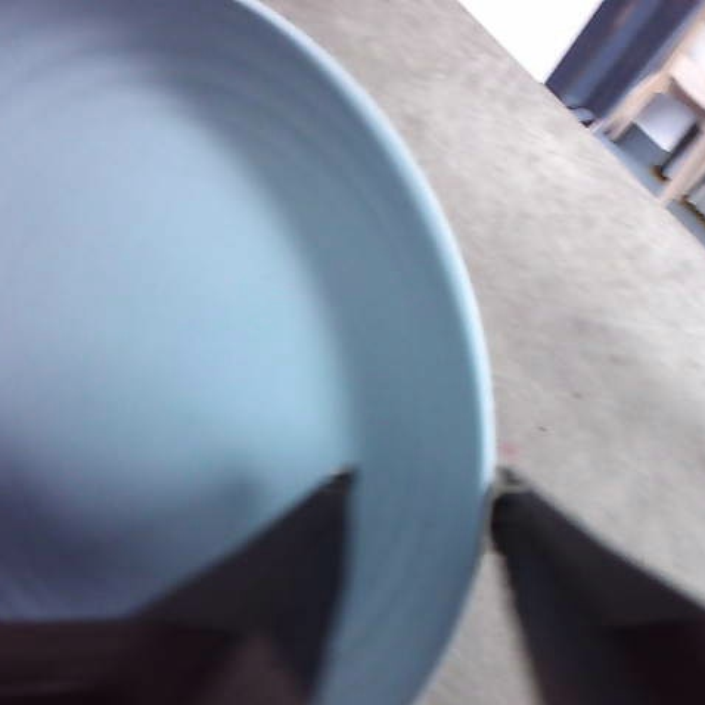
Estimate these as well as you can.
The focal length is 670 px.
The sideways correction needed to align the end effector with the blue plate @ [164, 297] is 7 centimeters to the left.
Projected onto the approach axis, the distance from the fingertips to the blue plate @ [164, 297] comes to 5 centimeters.
